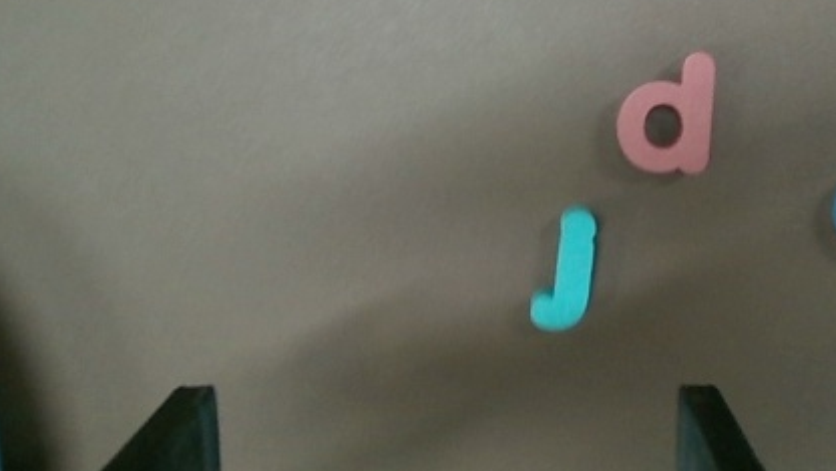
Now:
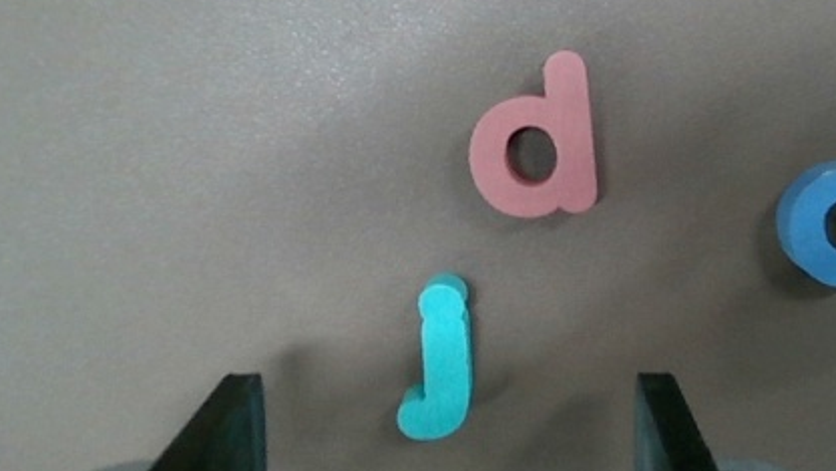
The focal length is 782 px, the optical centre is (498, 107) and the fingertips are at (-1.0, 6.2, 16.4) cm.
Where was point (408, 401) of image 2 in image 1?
[540, 299]
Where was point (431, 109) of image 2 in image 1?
[589, 82]
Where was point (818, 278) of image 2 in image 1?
out of view
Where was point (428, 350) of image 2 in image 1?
[562, 261]
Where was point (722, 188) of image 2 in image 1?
[799, 172]
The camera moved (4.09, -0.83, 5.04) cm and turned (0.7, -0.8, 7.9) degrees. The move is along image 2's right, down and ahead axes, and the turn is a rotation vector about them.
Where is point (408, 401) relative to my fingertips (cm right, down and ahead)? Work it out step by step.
Match in image 1: (540, 299)
Lens distortion: small
Without the rotation = (540, 299) rotated by (-0.7, 0.8, -7.9) degrees = (578, 301)
Parallax in x = 578 − 408 = 170 px
Pixels from centre = 578 − 498 = 80 px
Depth = (focal length × move right − pixels from centre × move ahead) / parallax = (782 × 4.09 − 80 × 5.04) / 170 = (3198.38 − 403.2) / 170 = 2795.18 / 170 = 16.4 cm
Right of the camera = (x − centre x) × depth / focal length = (408 − 498) × 16.4 / 782 = -1.9 cm
Down from the camera = (y − centre y) × depth / focal length = (401 − 107) × 16.4 / 782 = 6.2 cm
Offset = (right, down, depth) − fingertips = (-1.9, 6.2, 16.4) − (-1.0, 6.2, 16.4) = (-0.9, 0.0, 0.0) cm
Between the fingers? yes
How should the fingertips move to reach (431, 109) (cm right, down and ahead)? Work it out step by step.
Match in image 1: (589, 82)
Lens distortion: small
Without the rotation = (589, 82) rotated by (-0.7, 0.8, -7.9) degrees = (596, 78)
Parallax in x = 596 − 431 = 165 px
Pixels from centre = 596 − 498 = 98 px
Depth = (focal length × move right − pixels from centre × move ahead) / parallax = (782 × 4.09 − 98 × 5.04) / 165 = (3198.38 − 493.92) / 165 = 2704.46 / 165 = 16.4 cm
Right of the camera = (x − centre x) × depth / focal length = (431 − 498) × 16.4 / 782 = -1.4 cm
Down from the camera = (y − centre y) × depth / focal length = (109 − 107) × 16.4 / 782 = 0.0 cm
Offset = (right, down, depth) − fingertips = (-1.4, 0.0, 16.4) − (-1.0, 6.2, 16.4) = (-0.4, -6.2, 0.0) cm
Between the fingers? no
